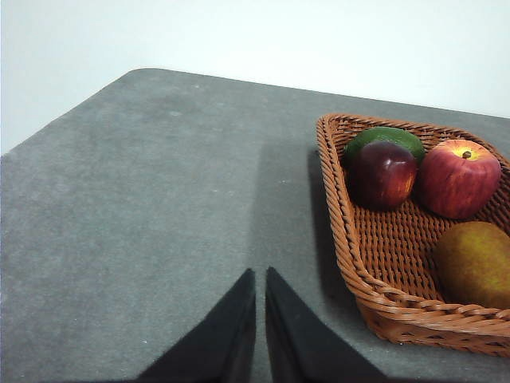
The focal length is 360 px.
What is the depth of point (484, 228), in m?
0.264
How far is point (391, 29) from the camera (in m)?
0.641
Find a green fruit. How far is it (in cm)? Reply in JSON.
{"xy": [401, 137], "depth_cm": 38.6}
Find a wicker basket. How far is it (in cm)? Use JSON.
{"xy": [383, 249], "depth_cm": 30.8}
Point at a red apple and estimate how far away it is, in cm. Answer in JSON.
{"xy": [459, 175], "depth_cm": 32.3}
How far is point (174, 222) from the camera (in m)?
0.322
